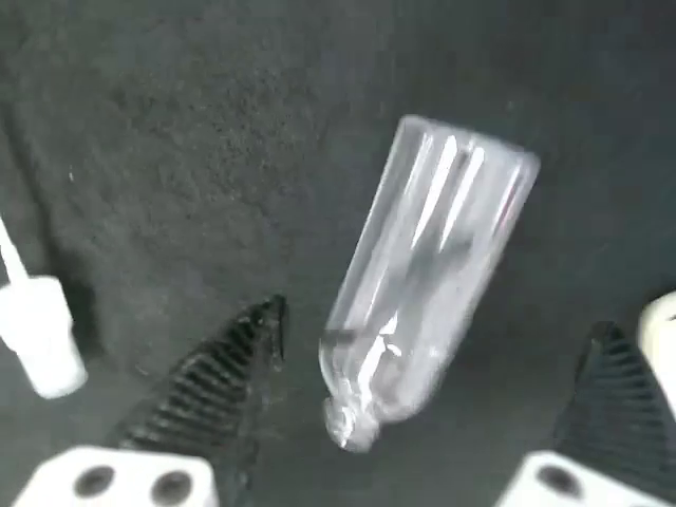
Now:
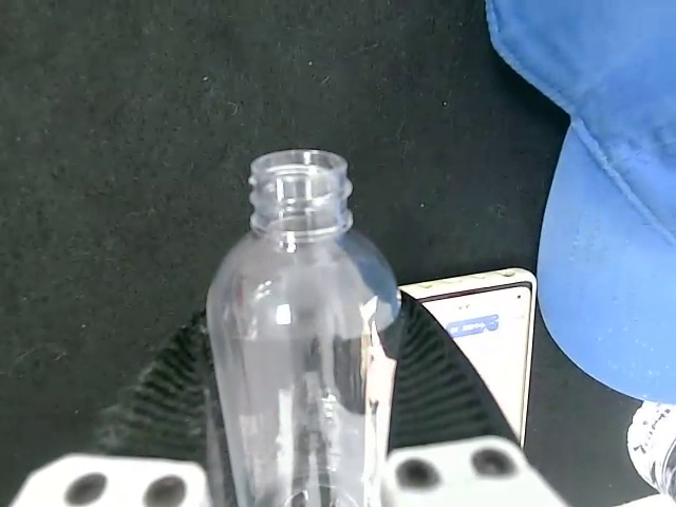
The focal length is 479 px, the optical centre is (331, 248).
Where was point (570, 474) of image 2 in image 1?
out of view
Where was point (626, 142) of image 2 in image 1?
out of view
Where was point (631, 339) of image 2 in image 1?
out of view
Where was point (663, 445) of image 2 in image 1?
out of view
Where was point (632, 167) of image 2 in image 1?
out of view
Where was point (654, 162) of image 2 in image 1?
out of view
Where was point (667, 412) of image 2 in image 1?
out of view
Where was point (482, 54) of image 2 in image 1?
out of view
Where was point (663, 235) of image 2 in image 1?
out of view
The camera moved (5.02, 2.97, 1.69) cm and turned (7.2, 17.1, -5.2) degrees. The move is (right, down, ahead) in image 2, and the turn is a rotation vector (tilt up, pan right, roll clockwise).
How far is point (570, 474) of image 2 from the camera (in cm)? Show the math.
Same point in image 1: out of view, so can't triangulate
Depth by eye: about 23.5 cm
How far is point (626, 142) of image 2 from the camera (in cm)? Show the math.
Same point in image 1: out of view, so can't triangulate
Depth by eye: about 14.6 cm
